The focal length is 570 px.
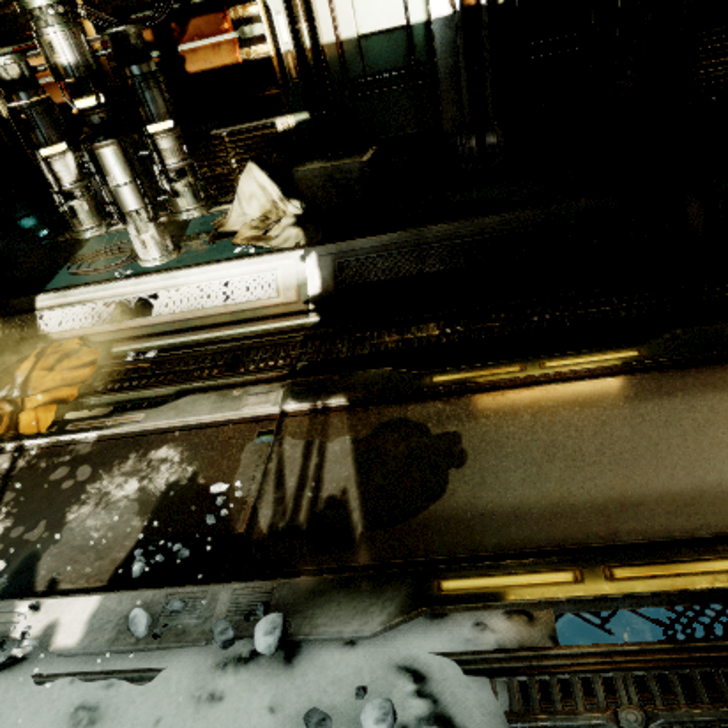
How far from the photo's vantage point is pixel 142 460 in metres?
3.94

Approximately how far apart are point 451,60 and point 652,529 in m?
5.36

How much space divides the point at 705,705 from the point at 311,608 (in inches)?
64.6

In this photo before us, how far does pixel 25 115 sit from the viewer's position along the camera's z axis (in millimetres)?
5344

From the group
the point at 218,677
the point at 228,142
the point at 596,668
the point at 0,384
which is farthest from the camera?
the point at 228,142

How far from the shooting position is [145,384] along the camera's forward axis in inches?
189

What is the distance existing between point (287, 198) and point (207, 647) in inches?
196

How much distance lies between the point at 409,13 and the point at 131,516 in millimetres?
5478

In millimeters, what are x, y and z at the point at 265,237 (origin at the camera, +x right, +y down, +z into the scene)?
(-973, -1226, 5911)

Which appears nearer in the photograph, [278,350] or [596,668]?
[596,668]

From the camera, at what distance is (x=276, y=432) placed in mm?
3901

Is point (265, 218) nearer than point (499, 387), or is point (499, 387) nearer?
point (499, 387)

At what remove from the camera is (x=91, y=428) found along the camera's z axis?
4362mm

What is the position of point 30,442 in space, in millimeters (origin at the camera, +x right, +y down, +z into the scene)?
(-2584, 634, 4423)

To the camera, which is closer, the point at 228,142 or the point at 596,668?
the point at 596,668

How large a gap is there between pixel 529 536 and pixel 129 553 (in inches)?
88.2

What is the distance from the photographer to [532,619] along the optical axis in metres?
2.36

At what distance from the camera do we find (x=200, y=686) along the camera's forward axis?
2314 millimetres

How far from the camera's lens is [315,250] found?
5502mm

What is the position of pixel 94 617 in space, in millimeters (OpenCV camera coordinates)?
(-1377, 1305, 2786)

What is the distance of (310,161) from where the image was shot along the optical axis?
243 inches

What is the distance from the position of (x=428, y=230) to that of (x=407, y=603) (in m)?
3.67

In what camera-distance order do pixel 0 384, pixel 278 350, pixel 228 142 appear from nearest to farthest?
pixel 278 350 < pixel 0 384 < pixel 228 142
